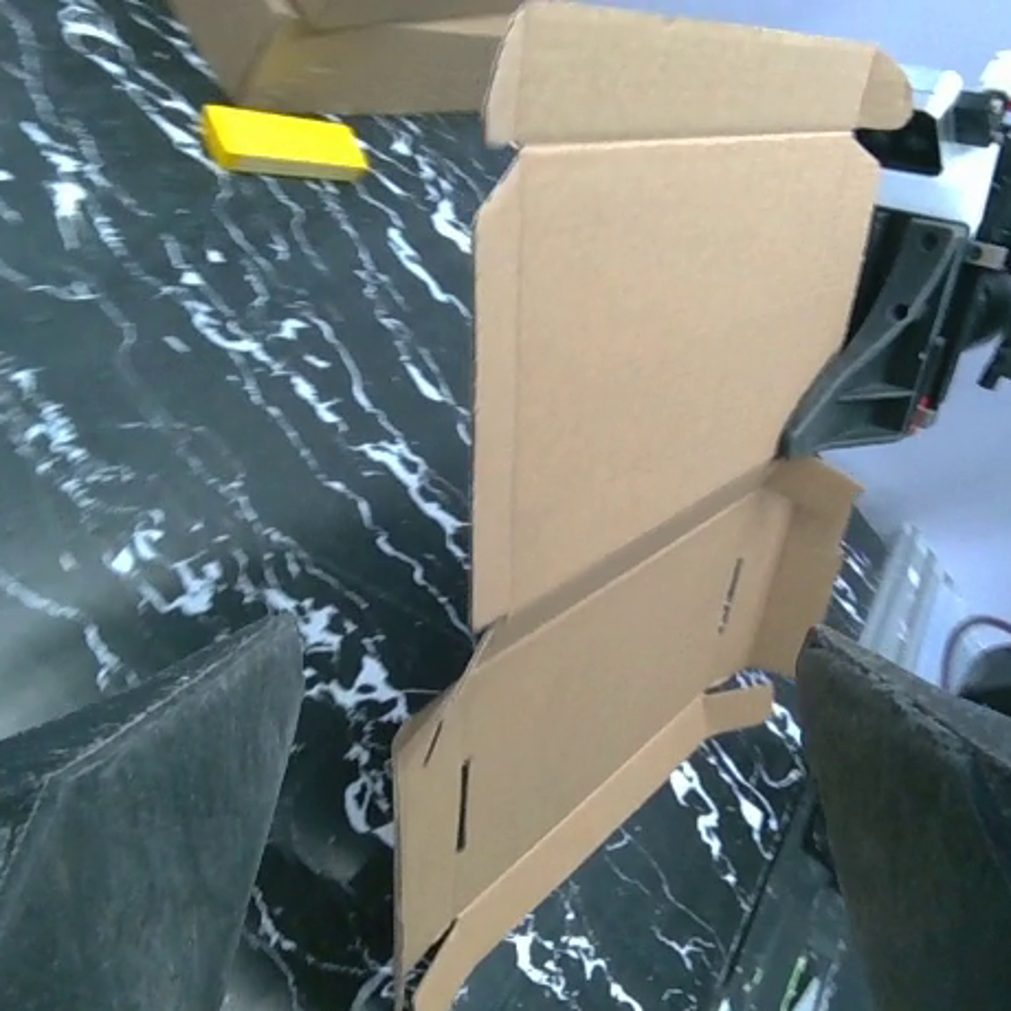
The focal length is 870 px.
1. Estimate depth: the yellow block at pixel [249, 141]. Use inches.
Close to 17 in.
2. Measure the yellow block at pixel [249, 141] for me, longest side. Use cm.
It's 9 cm long.
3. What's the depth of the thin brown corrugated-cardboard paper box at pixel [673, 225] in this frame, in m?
It's about 0.25 m away.
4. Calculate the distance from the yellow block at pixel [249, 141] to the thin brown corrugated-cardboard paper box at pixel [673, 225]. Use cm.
roughly 29 cm
